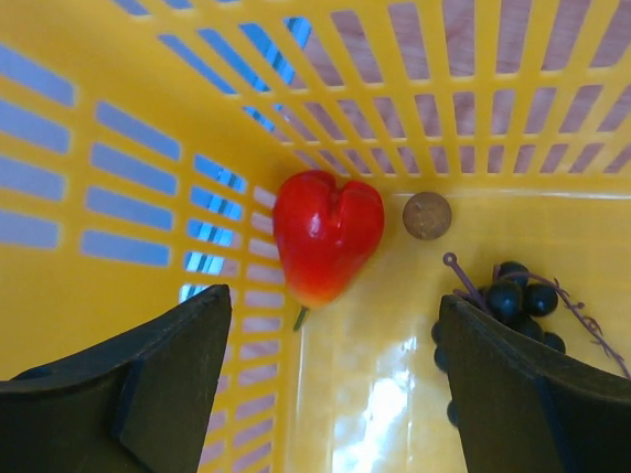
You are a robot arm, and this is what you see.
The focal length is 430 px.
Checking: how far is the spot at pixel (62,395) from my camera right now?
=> 61 millimeters
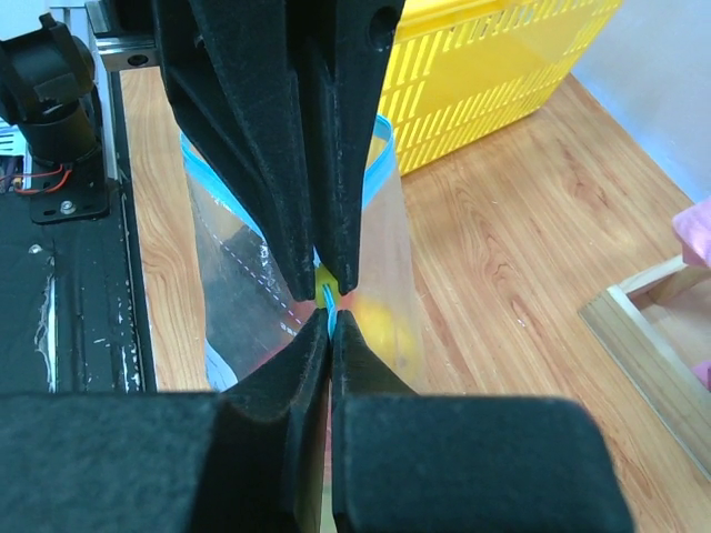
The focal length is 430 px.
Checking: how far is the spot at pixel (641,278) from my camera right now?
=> 434 millimeters
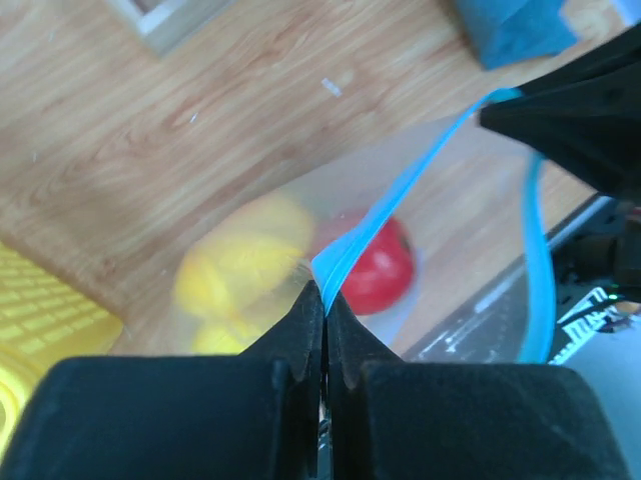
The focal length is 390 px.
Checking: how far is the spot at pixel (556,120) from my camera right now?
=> 176 millimeters
